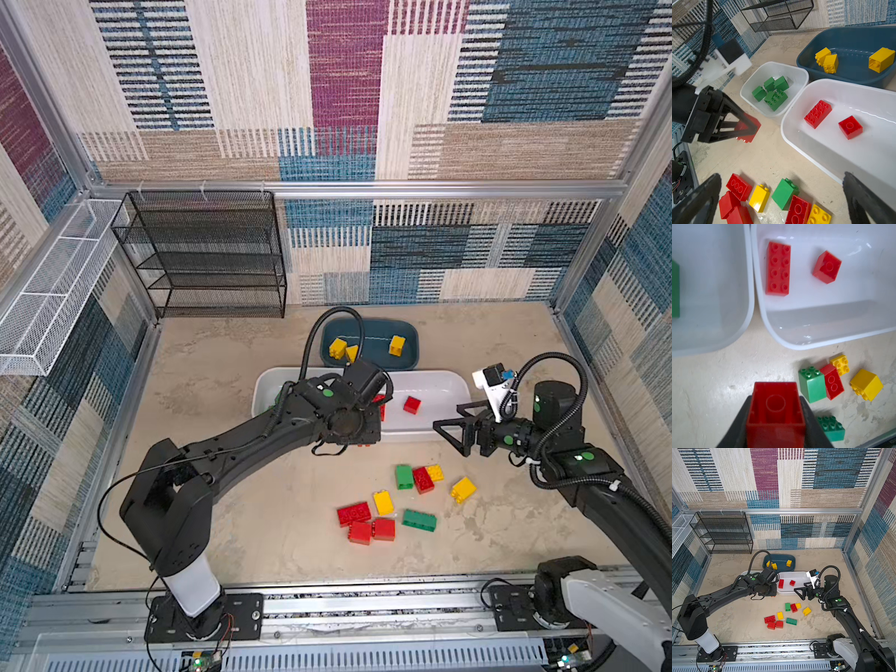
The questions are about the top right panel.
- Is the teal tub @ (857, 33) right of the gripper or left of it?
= right
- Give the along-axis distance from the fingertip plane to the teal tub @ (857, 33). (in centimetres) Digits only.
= 32.4
